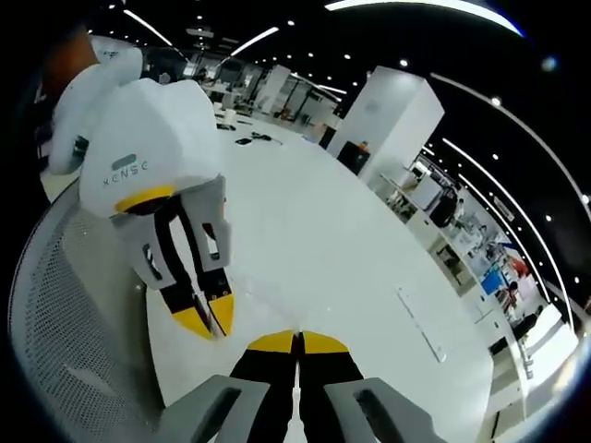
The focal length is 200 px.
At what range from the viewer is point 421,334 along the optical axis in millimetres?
409

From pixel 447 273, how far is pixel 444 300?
3894 millimetres

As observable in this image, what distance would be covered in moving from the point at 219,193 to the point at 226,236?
0.031 m

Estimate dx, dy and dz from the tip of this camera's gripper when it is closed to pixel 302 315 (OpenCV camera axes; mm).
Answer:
(-2, 77, 187)

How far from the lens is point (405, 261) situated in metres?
0.682

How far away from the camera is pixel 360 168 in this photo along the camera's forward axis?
2.540 metres

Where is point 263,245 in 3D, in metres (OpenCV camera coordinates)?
(-0.068, 0.016, 0.394)

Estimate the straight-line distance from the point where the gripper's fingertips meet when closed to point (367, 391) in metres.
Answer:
0.082

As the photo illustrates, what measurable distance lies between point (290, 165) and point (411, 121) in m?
2.450

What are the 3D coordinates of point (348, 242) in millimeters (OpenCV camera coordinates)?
(155, 13, 569)

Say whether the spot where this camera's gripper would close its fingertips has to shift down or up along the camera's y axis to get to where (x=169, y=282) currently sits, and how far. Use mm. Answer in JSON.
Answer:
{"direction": "up", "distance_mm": 21}

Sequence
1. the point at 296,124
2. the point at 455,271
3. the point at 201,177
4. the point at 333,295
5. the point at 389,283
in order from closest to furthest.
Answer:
the point at 201,177 < the point at 333,295 < the point at 389,283 < the point at 455,271 < the point at 296,124

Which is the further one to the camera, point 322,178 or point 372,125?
point 372,125

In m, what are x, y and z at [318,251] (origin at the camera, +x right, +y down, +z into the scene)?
(0.051, 0.032, 0.465)

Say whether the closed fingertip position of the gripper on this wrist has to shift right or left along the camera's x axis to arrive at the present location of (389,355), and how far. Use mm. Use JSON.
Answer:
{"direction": "right", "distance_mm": 181}

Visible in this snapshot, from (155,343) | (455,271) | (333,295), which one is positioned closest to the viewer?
(155,343)

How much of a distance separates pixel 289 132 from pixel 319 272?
152.5cm

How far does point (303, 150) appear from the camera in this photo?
3.908ft

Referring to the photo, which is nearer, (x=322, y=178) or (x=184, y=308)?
(x=184, y=308)

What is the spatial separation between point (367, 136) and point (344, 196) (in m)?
2.163

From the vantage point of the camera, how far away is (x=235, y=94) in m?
3.617

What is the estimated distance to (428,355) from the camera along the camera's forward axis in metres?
0.356

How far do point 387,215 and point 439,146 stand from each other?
553.9 centimetres

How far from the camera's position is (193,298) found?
0.443ft

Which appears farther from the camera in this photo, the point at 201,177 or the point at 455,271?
the point at 455,271

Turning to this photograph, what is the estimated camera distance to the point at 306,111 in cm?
557.4

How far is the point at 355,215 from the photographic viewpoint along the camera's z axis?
761 millimetres
